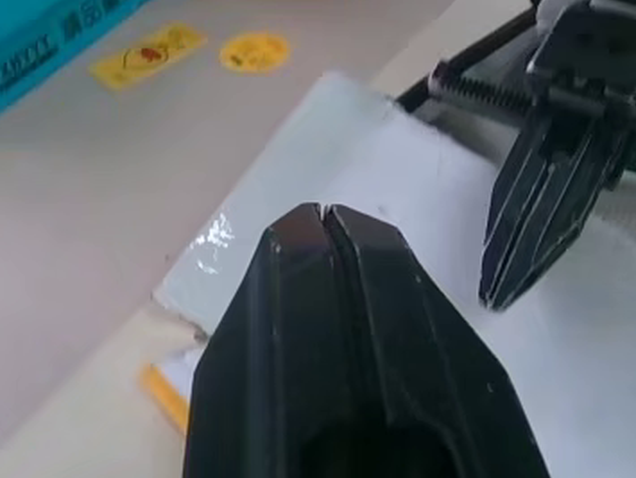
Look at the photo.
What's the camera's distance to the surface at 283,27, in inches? 18.2
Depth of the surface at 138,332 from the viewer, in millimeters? 297
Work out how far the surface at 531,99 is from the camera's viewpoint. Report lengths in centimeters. 24.5
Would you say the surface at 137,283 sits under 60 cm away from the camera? yes
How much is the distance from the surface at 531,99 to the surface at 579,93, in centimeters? 2.3
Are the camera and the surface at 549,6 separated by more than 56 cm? no
